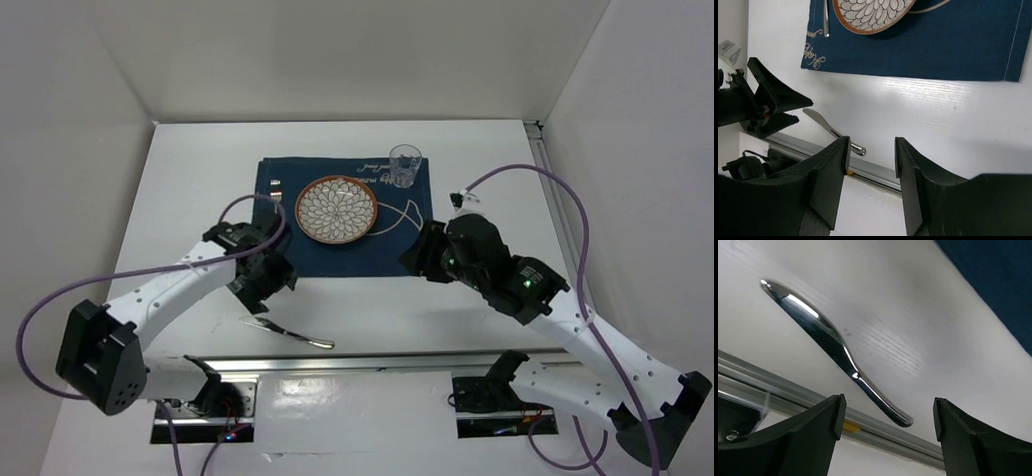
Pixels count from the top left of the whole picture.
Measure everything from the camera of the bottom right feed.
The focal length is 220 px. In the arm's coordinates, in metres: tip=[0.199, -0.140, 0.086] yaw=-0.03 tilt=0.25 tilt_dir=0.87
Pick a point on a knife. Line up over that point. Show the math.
Knife: pixel (830, 345)
Going straight down, the gripper lands at: (877, 341)
Error right in the image ≈ -0.045 m
Error up in the image ≈ -0.001 m
Image right, in the arm's axes = (cos(yaw), sin(yaw)) = (cos(-0.03), sin(-0.03)) = (1.000, -0.030)
Image up, in the arm's axes = (-sin(yaw), cos(yaw)) = (0.030, 1.000)
Move = error right · image right + error up · image up = -0.045 · (1.000, -0.030) + (-0.001) · (0.030, 1.000) = (-0.045, 0.000) m
New position = tip + move = (0.199, -0.140) + (-0.045, 0.000) = (0.154, -0.140) m
Length of the move = √((-0.045)² + 0.000²) = 0.045 m
Lined up before the move (within 0.02 m)? 0.045 ≥ 0.02, so no
